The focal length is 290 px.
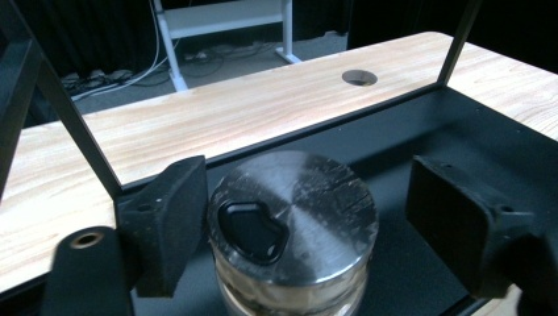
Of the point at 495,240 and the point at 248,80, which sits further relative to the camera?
the point at 248,80

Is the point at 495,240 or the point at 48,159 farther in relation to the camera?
the point at 48,159

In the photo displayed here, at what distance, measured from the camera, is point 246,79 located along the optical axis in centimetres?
40.9

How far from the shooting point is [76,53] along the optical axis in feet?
5.318

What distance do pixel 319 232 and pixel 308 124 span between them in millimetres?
264

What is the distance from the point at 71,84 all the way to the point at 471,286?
2.108 meters

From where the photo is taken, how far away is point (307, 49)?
83.82 inches

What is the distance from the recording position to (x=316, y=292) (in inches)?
2.56

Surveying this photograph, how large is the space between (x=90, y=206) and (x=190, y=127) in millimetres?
129

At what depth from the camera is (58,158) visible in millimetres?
295

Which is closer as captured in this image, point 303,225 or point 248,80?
point 303,225

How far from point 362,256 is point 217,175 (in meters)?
0.204

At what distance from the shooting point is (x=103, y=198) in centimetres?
25.3

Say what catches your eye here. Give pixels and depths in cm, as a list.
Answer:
- jar (294, 231): 7.1 cm

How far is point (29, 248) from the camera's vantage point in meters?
0.217

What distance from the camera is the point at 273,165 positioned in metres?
0.088

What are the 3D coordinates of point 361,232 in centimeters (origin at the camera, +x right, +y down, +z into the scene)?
(2.0, 1.8, 7.0)

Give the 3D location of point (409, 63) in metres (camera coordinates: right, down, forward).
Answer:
(0.201, -0.146, 0.436)
